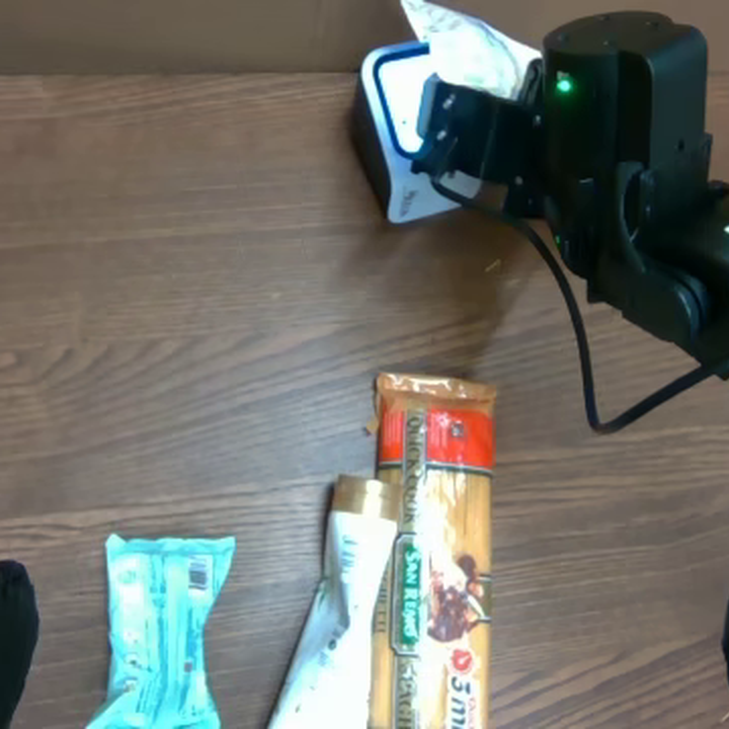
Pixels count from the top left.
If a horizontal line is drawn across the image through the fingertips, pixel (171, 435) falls above it.
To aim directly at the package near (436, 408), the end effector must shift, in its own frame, down.
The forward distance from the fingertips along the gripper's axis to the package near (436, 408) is 374 mm.
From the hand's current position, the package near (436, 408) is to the right.
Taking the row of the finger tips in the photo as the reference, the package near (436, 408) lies above it.
